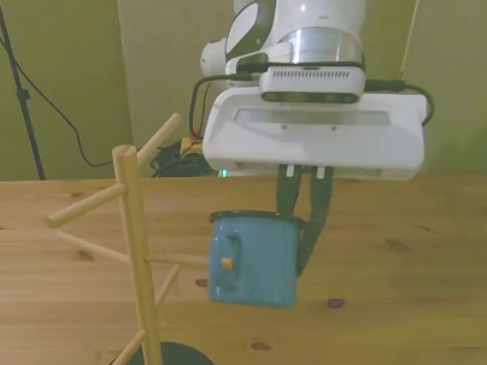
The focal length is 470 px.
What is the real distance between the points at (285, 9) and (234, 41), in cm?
8.1
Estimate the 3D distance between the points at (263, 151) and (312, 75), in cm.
8.2
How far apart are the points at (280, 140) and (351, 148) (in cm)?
6.4
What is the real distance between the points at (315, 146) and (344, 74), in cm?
7.1
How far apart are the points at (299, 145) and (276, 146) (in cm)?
2.1
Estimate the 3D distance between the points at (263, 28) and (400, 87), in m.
0.152
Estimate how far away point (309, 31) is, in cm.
44.2
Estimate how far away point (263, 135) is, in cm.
45.1
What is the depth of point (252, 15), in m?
0.513
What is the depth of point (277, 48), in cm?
45.3
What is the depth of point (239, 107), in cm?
46.9
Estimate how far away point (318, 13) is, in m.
0.449
